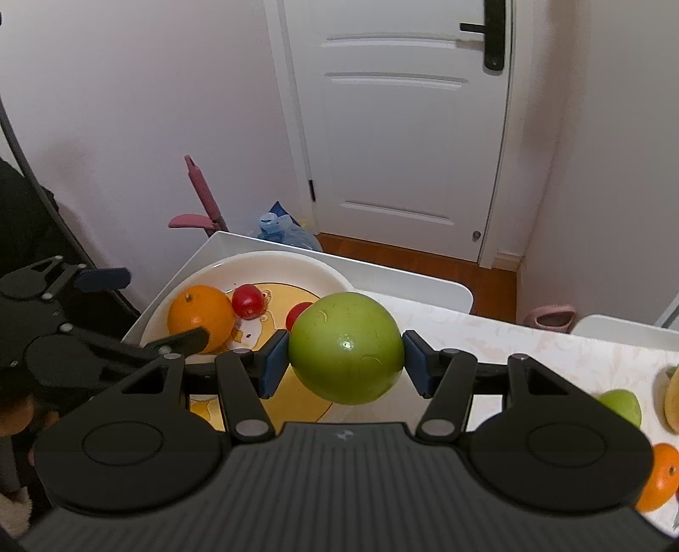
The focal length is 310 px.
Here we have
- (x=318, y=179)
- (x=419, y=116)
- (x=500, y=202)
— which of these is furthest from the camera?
(x=318, y=179)

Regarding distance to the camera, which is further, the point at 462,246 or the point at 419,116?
the point at 462,246

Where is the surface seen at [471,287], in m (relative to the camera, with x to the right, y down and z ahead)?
(0.529, 0.108, 1.234)

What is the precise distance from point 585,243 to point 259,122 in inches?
41.84

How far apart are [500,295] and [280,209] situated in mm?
969

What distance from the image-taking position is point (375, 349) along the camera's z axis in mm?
116

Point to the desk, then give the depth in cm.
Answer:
(531, 344), 23.5 cm

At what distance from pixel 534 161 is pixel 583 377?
0.936 meters

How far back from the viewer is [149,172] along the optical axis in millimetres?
662

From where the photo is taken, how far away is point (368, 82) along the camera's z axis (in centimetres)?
95.0

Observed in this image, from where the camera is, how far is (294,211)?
55.02 inches

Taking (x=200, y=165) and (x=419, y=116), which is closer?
(x=200, y=165)

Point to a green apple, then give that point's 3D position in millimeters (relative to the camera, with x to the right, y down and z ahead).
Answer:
[346,348], at (1, 33, 115)

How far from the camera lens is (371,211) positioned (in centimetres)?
134.4

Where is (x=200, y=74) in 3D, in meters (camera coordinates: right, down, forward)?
(-0.402, -0.523, 0.712)

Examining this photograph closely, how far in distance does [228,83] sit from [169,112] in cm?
25.0

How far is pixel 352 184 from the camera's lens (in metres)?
1.282

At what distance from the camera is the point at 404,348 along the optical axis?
127mm

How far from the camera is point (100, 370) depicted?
0.111m
